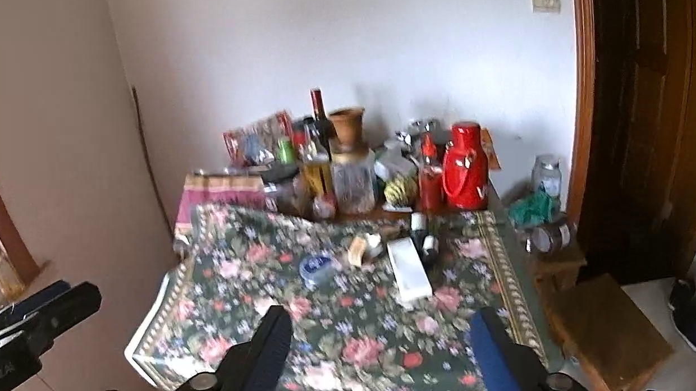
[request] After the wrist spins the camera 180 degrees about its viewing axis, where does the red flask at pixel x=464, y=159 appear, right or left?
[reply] Left.
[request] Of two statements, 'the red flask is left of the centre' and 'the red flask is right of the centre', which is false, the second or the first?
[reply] The first.
